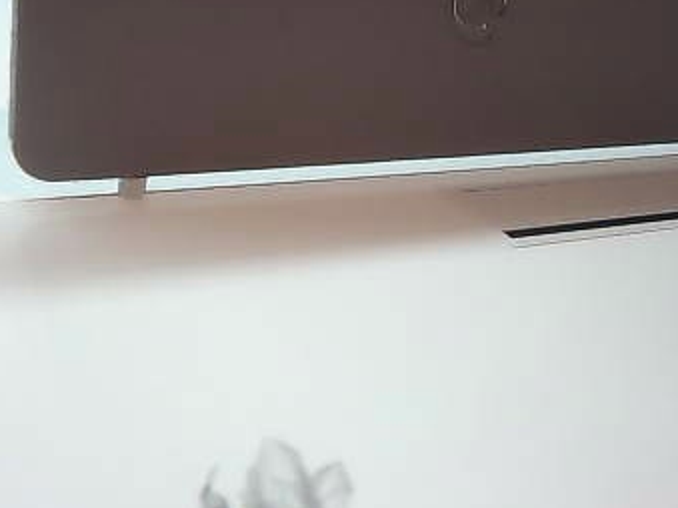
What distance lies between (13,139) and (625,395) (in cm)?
49.2

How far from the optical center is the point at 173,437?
0.537m

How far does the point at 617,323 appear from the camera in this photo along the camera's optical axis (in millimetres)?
745

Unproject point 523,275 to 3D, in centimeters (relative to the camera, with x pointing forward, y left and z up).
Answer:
(78.7, -15.8, -1.8)

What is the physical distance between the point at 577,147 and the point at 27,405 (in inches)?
26.50

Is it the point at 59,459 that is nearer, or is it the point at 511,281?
the point at 59,459

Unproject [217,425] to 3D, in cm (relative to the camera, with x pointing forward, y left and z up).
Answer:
(55.2, 7.3, -10.2)

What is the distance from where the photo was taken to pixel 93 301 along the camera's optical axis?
63.7 centimetres

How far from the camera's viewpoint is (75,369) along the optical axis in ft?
1.876

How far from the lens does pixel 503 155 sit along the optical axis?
1.006 m

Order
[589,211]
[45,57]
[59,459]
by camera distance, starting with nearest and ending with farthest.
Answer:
[59,459]
[45,57]
[589,211]

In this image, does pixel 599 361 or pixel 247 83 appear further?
pixel 247 83

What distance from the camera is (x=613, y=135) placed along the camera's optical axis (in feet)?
3.329

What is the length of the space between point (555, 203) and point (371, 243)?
9.55 inches

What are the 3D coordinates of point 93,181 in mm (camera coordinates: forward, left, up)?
(741, 202, 60)

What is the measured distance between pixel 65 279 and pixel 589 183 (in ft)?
1.924

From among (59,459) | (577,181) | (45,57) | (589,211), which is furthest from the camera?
(577,181)

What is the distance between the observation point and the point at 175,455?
526 millimetres

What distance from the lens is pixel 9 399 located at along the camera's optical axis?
539mm

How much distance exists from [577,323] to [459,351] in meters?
0.122

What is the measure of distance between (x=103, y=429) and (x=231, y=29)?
0.342 meters

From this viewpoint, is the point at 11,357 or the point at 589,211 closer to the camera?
the point at 11,357

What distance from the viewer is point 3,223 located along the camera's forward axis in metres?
0.704
